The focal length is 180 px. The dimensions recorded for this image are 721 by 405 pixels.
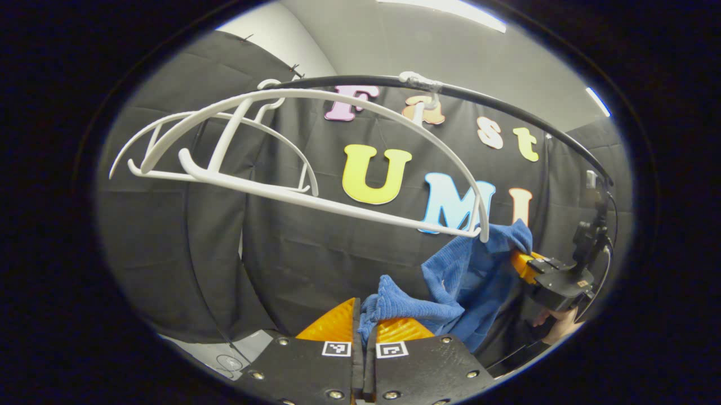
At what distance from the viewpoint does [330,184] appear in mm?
847

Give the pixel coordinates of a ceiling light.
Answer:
(456, 6)

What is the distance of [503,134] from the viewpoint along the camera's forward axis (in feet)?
2.326

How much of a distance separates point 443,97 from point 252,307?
1.925 metres

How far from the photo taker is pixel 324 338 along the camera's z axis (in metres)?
0.066

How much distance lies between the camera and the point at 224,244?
723 mm

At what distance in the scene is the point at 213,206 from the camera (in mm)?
658

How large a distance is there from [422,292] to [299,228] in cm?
64.6

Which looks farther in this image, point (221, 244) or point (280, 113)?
point (280, 113)

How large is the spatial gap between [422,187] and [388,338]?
776 millimetres

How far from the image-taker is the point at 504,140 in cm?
70.4

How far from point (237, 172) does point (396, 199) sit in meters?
0.815

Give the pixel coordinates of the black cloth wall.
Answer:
(169, 247)

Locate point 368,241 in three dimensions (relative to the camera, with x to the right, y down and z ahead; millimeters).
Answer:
(31, 171, 741)

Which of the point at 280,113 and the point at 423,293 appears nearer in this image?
the point at 423,293

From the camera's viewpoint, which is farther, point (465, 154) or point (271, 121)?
point (271, 121)

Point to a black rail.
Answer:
(497, 105)

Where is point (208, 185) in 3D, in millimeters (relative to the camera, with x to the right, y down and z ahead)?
(-722, -108, 620)

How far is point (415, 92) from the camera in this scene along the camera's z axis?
33.07 inches

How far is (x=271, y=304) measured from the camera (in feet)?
2.744
